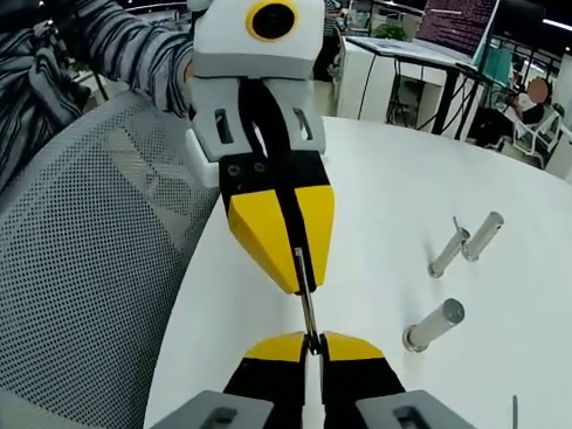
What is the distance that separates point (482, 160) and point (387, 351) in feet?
1.543

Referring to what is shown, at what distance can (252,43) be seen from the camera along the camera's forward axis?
111mm

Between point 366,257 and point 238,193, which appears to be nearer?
point 238,193

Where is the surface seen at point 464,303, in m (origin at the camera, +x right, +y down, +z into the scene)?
(0.181, 0.089, 0.191)

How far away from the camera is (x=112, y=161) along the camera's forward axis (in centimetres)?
19.2

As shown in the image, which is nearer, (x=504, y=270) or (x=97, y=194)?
(x=97, y=194)

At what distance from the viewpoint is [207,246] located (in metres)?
0.249

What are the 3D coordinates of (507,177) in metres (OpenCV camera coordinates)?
(0.466, -0.087, 0.364)

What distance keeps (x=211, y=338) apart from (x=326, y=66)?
3.690 metres

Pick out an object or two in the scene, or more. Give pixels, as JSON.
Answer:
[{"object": "held cotter pin", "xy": [309, 311]}]

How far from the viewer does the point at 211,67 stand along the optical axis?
11.9cm

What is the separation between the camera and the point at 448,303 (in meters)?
0.132

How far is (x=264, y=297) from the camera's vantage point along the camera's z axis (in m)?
0.208

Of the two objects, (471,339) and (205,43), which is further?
(471,339)

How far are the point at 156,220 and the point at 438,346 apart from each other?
301 mm

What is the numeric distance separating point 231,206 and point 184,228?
0.194m

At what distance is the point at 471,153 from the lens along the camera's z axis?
0.416 m

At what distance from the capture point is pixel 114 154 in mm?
194
